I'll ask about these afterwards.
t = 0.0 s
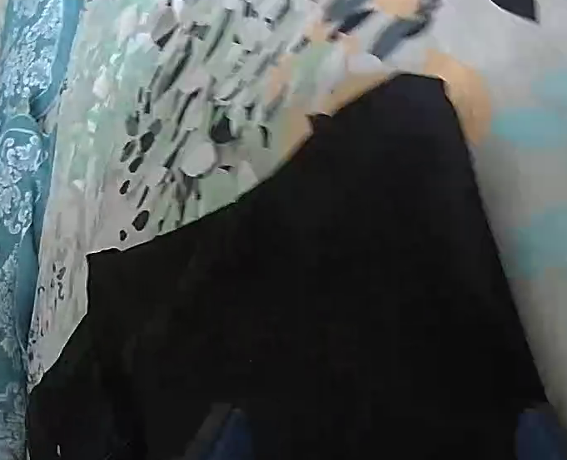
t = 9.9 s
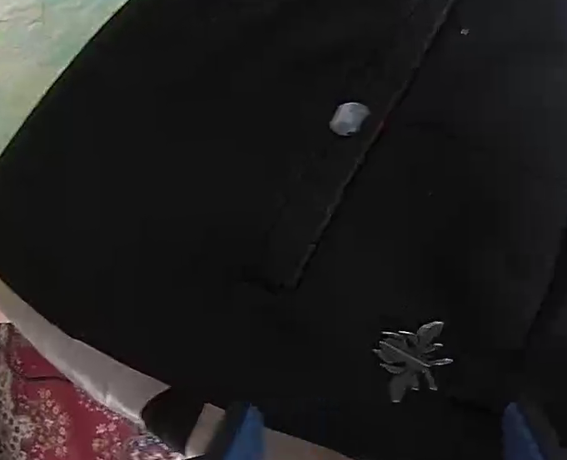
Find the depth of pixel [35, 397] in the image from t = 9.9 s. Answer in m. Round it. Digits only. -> 0.78
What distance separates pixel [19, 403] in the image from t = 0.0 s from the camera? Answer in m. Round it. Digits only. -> 0.80
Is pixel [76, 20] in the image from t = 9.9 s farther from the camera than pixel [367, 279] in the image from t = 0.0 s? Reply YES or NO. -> YES.
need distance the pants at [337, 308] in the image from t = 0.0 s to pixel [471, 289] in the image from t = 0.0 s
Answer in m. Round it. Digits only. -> 0.06
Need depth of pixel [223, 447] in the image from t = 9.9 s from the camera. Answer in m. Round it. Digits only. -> 0.09
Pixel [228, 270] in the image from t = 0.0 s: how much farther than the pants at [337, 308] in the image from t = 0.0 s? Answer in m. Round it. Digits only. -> 0.06
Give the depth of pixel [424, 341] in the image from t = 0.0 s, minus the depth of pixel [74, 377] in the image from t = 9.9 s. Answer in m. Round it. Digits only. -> -0.07
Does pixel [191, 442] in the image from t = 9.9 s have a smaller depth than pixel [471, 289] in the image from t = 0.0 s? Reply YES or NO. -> NO.
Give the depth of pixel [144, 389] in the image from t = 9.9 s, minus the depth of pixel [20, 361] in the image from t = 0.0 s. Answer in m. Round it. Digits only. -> -0.62
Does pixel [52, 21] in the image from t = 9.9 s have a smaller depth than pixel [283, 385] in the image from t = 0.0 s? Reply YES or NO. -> NO.
